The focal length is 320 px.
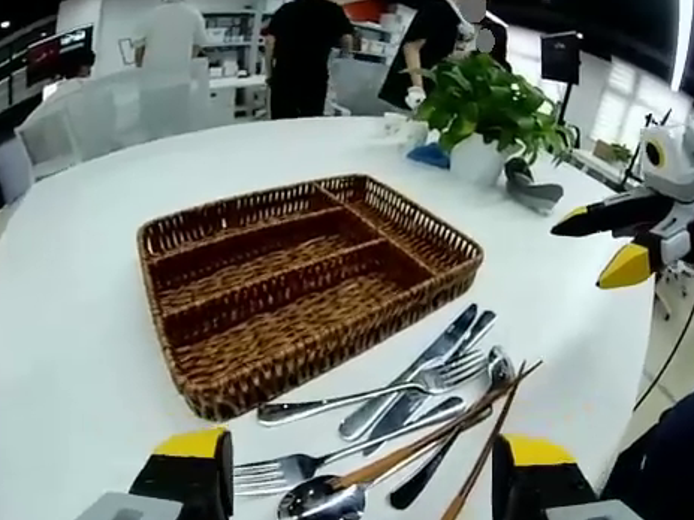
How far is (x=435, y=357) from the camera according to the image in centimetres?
28.3

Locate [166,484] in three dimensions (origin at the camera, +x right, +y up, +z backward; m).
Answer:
(-0.052, -0.061, -0.060)

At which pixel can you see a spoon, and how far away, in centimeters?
(316,507), 14.4 centimeters

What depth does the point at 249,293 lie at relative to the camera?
0.894 feet

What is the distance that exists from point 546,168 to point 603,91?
4185 mm

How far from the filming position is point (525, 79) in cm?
49.9

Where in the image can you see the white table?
[65,344]

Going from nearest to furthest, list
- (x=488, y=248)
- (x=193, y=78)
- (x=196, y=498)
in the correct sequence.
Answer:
(x=196, y=498), (x=488, y=248), (x=193, y=78)

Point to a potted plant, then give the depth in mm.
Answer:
(491, 111), 546 mm

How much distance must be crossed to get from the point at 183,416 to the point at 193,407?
1.10 inches

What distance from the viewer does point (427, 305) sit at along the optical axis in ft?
1.046

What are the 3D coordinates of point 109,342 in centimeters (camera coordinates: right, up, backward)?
(-23.9, -7.7, -24.2)

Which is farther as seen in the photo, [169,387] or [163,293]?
[163,293]

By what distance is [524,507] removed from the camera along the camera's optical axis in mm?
56

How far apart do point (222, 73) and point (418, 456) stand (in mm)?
5011

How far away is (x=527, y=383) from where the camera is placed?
0.264m

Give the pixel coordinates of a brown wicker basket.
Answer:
(455, 239)

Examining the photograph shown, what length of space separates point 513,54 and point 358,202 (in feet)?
18.054

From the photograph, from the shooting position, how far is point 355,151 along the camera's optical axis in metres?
0.784

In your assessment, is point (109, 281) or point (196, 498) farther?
point (109, 281)

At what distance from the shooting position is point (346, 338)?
25.2 cm
